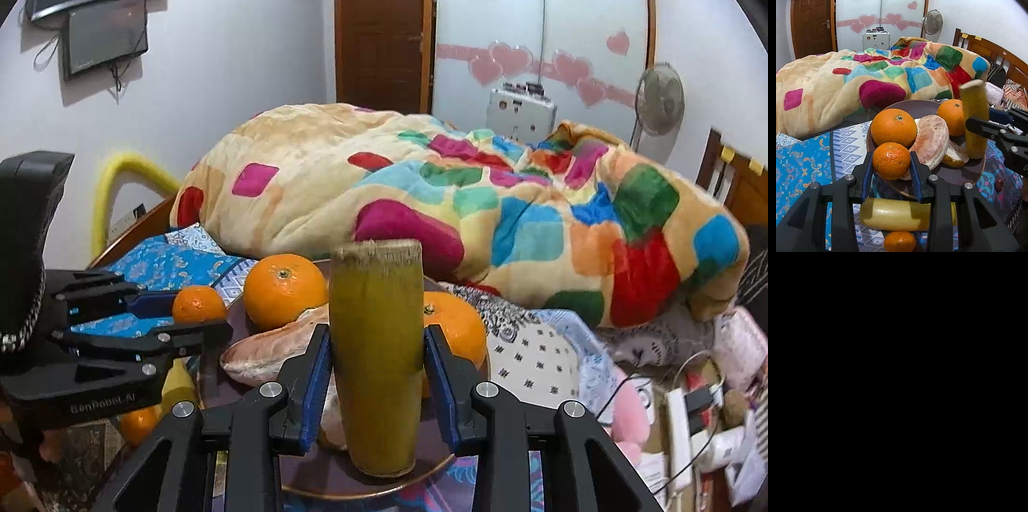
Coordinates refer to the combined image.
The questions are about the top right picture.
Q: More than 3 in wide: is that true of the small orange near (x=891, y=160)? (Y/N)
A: N
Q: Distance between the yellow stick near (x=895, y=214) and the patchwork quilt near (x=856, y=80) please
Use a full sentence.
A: The distance from the yellow stick near (x=895, y=214) to the patchwork quilt near (x=856, y=80) is 13.8 in.
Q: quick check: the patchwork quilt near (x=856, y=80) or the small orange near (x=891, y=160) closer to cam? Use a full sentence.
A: Of the two, the patchwork quilt near (x=856, y=80) and the small orange near (x=891, y=160), the one nearest the camera is the small orange.
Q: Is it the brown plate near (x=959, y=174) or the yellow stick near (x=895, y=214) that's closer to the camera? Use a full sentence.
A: Looking at the brown plate near (x=959, y=174) and the yellow stick near (x=895, y=214), what sits nearer the lens is the yellow stick.
